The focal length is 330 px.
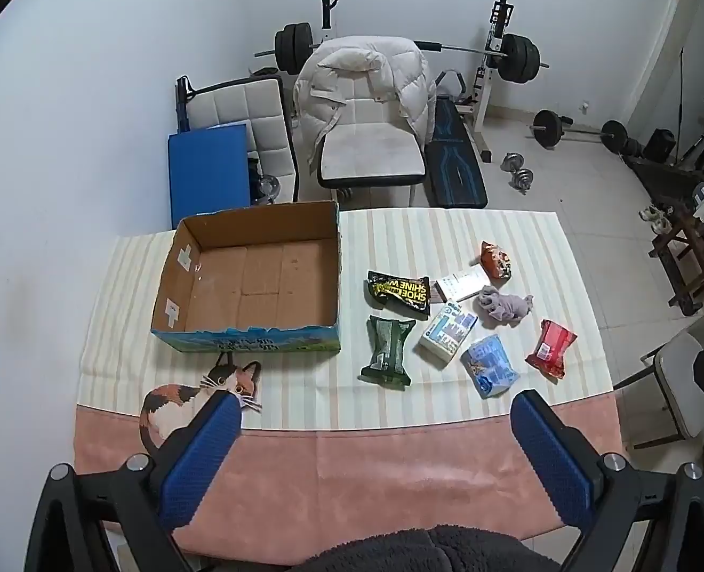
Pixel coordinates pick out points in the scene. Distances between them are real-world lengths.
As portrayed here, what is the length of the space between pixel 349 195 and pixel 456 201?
54.9cm

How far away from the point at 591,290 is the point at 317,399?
1.532m

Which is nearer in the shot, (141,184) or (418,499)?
(418,499)

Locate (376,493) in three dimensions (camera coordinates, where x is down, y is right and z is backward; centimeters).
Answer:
(32.9, 3.3, -44.2)

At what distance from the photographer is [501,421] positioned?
1.591ft

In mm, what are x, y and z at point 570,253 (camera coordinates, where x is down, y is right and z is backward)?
(-81, 516, -647)

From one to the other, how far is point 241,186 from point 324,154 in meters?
0.403

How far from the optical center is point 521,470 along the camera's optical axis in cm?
43.7

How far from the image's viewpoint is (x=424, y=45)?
1355 mm

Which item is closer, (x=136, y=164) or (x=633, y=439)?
(x=136, y=164)

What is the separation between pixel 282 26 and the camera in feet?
4.866

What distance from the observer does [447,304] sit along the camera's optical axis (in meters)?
0.560

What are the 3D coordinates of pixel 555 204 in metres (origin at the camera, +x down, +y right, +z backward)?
(-0.500, 1.204, -1.635)

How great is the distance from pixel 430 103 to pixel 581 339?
1187 mm

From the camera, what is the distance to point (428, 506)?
0.425 metres

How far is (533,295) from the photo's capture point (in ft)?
1.966

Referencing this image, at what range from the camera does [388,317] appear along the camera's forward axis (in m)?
0.593

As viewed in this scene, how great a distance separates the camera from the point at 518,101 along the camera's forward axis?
6.363 ft

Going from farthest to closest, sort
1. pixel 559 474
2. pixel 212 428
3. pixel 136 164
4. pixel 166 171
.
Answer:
pixel 166 171 → pixel 136 164 → pixel 212 428 → pixel 559 474

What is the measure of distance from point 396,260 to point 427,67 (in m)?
1.049

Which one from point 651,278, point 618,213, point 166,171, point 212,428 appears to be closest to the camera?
point 212,428

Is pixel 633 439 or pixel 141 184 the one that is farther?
pixel 633 439

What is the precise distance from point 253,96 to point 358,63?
470mm
